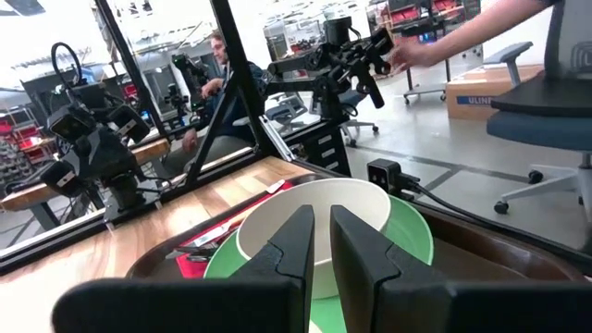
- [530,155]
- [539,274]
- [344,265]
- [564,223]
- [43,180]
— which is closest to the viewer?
[344,265]

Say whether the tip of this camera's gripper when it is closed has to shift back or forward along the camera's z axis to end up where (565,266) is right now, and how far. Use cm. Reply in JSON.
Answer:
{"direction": "forward", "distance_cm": 13.5}

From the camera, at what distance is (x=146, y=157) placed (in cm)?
169.3

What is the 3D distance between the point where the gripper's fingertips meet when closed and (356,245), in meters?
0.035

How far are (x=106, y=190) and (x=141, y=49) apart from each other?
15.323ft

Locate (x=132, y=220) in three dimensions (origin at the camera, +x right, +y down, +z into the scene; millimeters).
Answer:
(-381, 119, 686)

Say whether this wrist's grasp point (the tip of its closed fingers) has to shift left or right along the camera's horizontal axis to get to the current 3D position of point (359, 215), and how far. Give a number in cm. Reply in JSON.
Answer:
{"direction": "right", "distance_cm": 6.5}

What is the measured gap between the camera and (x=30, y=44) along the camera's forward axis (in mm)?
4506

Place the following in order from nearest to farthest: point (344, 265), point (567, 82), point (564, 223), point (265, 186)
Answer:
1. point (344, 265)
2. point (265, 186)
3. point (567, 82)
4. point (564, 223)

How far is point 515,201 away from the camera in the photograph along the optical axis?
172.9 centimetres

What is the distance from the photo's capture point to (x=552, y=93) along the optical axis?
4.135 feet

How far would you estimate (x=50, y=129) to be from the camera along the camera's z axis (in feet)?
1.627

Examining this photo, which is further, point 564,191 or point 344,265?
point 564,191

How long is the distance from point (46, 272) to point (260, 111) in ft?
1.889

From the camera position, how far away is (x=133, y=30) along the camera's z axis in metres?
4.413

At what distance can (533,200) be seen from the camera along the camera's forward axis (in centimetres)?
169.1

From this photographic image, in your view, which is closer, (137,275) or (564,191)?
(137,275)

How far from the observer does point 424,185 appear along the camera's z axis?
2226 millimetres

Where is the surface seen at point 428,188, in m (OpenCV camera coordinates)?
(0.947, 0.140, 2.162)

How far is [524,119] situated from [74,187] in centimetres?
156.2

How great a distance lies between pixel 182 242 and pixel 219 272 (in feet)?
0.521

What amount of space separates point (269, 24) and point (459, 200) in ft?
13.424

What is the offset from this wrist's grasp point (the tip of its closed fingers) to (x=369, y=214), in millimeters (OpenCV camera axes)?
(73, 34, 239)

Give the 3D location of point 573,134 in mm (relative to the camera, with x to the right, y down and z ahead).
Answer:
(995, -124, 1068)

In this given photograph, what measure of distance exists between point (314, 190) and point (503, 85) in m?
3.031

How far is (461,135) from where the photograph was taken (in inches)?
112.31

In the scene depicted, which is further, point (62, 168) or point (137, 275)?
point (62, 168)
